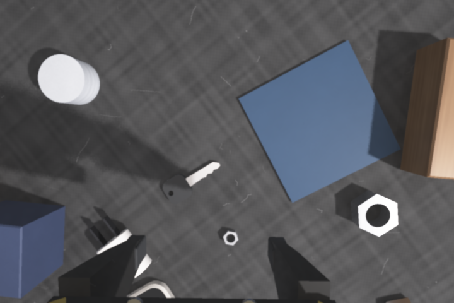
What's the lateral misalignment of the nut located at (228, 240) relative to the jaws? Right: 1.1cm
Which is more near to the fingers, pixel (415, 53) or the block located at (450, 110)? The block located at (450, 110)
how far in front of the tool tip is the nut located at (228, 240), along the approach 6.1cm
